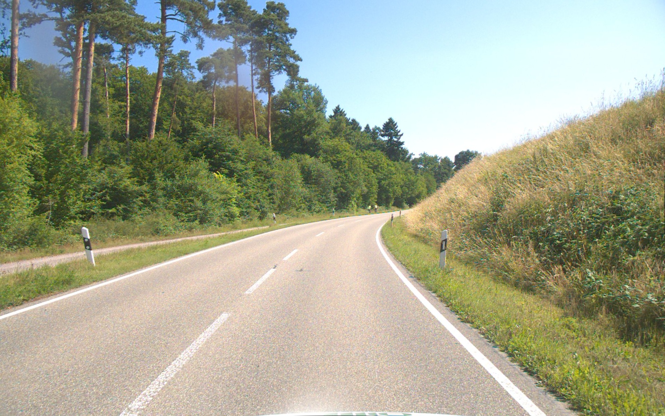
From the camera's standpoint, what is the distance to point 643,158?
42.2 feet

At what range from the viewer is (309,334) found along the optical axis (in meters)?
6.70

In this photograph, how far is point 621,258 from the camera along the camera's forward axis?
8625mm

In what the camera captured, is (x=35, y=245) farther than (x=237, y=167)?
No

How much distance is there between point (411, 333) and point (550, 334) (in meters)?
1.60

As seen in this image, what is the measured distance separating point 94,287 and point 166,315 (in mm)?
3351

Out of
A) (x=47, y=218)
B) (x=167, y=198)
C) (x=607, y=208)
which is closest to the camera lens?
(x=607, y=208)

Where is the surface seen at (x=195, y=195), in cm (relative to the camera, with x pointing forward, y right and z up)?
(4506, -1152, 73)

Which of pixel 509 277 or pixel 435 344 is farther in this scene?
pixel 509 277

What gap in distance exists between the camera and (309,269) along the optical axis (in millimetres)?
13640

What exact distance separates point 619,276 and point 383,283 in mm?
4549

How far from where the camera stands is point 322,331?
6792mm

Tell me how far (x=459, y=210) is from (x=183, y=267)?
1325 centimetres

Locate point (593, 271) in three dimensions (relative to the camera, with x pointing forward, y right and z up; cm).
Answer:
(777, 355, -88)

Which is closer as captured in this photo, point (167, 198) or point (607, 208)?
point (607, 208)

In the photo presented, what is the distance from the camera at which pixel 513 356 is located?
584 cm

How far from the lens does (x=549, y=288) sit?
981 centimetres

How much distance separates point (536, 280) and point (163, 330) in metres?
7.14

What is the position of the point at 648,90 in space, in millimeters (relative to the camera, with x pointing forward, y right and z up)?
(15950, 8871, 3101)

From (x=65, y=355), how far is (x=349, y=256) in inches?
479

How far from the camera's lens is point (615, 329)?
22.5 ft

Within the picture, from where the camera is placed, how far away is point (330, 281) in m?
11.5

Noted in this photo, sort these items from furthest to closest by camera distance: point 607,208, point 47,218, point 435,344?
point 47,218
point 607,208
point 435,344
